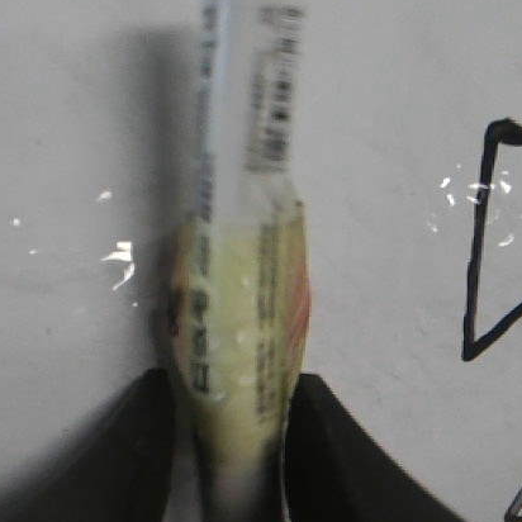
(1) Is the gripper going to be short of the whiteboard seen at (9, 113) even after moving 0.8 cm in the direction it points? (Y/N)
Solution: Y
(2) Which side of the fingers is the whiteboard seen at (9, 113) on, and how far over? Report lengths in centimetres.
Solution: left: 4.0
